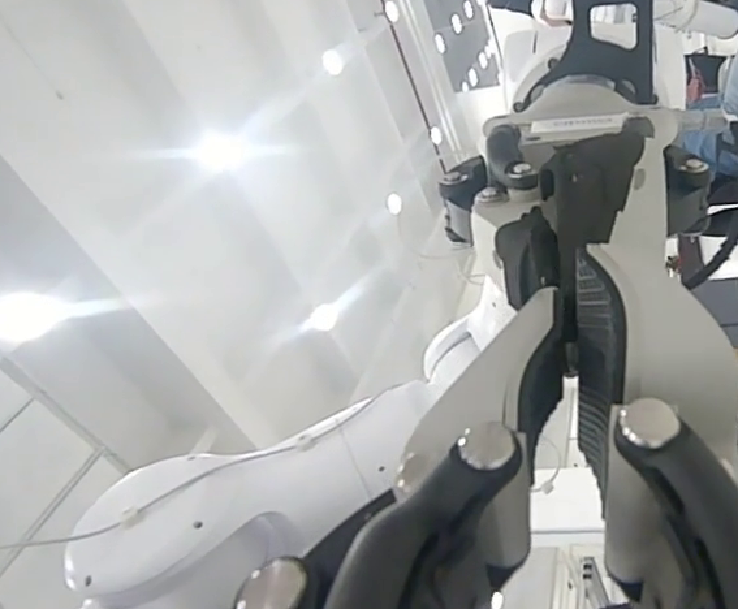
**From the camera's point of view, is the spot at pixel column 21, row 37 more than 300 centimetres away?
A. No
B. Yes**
B.

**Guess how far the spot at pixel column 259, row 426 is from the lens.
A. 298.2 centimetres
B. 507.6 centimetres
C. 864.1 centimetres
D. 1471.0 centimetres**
B.

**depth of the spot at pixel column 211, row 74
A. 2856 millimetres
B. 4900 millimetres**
B.

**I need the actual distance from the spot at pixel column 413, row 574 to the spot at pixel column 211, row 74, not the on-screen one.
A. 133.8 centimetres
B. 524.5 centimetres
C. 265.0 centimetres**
B.

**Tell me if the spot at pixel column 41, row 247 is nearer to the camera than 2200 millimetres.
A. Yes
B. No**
B.

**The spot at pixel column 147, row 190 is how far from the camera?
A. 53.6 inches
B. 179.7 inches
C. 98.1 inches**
B.

